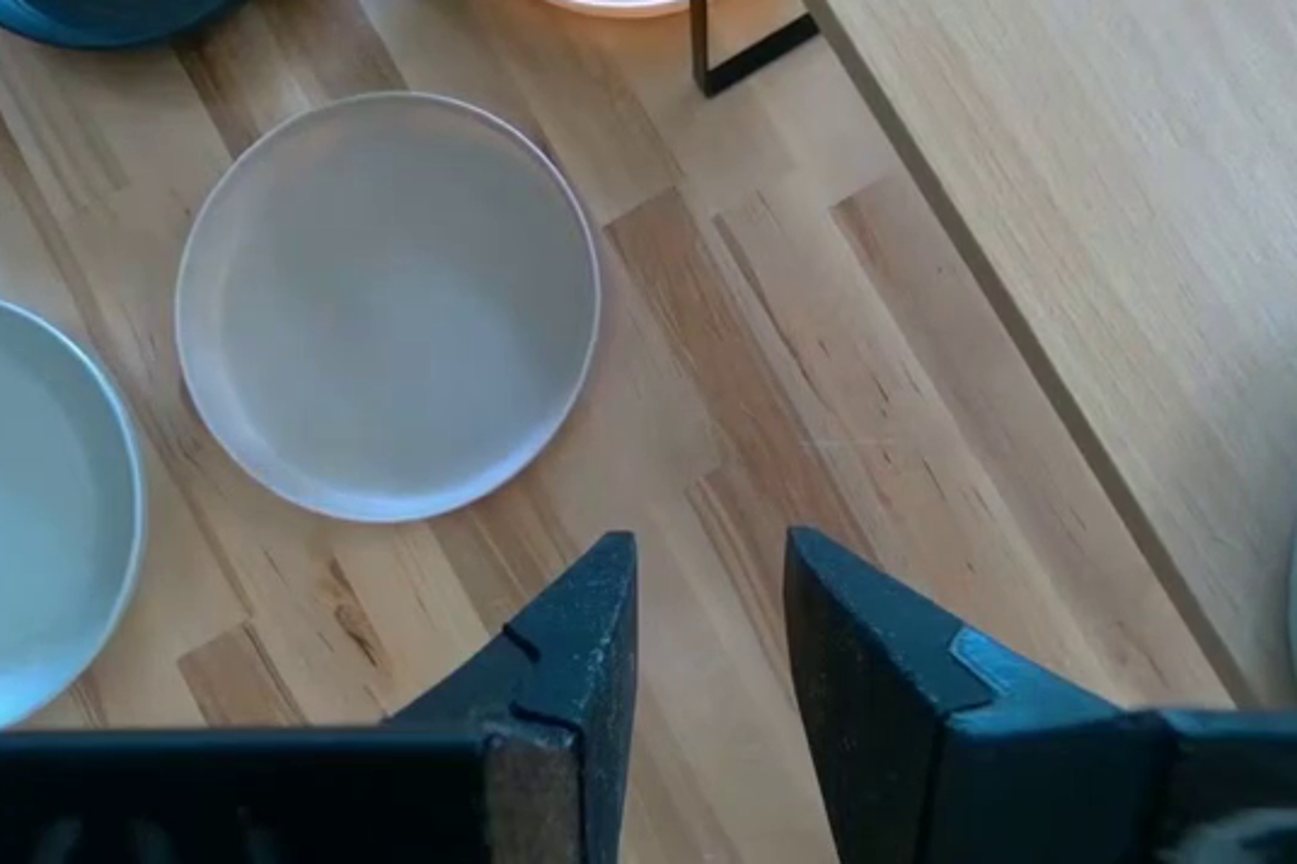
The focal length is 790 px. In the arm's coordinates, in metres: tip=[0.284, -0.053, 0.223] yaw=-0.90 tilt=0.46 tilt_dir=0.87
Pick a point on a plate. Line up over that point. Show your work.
Plate: pixel (390, 272)
Going straight down, the gripper lands at: (715, 519)
Gap right in the image ~ -0.147 m
Gap up in the image ~ 0.112 m
Image right, in the arm's axes = (cos(yaw), sin(yaw)) = (cos(-0.90), sin(-0.90)) = (0.622, -0.783)
Image up, in the arm's axes = (-sin(yaw), cos(yaw)) = (0.783, 0.622)
Move = gap right * image right + gap up * image up = -0.147 * (0.622, -0.783) + 0.112 * (0.783, 0.622) = (-0.004, 0.185) m
New position = tip + move = (0.284, -0.053) + (-0.004, 0.185) = (0.280, 0.132) m
Length of the move = sqrt((-0.004)**2 + 0.185**2) = 0.185 m
Lined up before the move (within 0.02 m)? 0.185 >= 0.02, so no
